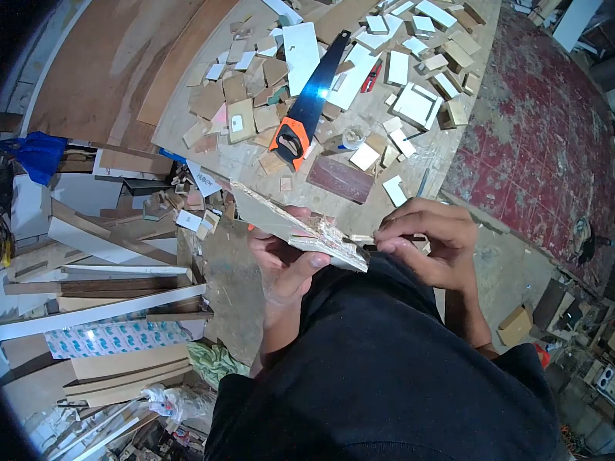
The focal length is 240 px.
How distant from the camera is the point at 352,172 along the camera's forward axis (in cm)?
72.1

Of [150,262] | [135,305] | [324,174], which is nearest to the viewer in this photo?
[324,174]

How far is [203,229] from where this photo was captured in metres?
1.622

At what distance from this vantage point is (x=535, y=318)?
4.226 feet

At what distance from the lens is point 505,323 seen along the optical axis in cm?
136.2

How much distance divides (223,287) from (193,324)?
1.463 feet

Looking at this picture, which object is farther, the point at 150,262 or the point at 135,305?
the point at 150,262

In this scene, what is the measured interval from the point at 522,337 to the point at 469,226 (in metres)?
2.368

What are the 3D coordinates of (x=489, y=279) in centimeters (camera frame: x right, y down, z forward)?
(135.5, 36.6, 136.5)

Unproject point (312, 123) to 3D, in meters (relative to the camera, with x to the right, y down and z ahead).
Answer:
(0.008, -0.337, 0.692)

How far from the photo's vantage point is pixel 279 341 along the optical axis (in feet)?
1.081

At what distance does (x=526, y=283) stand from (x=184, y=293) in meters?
2.745

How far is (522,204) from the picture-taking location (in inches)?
45.37

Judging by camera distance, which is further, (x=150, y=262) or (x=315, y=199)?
(x=150, y=262)

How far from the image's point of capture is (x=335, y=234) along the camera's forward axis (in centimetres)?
20.7

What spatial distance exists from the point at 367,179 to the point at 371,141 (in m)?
0.130

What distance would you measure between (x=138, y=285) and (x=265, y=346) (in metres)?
1.412

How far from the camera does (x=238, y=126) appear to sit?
726 millimetres

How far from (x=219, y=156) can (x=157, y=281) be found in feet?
3.955

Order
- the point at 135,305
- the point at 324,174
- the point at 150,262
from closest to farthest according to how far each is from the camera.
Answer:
the point at 324,174 < the point at 135,305 < the point at 150,262

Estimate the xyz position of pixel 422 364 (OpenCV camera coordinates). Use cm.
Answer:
(12.8, 15.6, 21.7)

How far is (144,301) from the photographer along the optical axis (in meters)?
1.248

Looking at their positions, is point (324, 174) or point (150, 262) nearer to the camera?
point (324, 174)
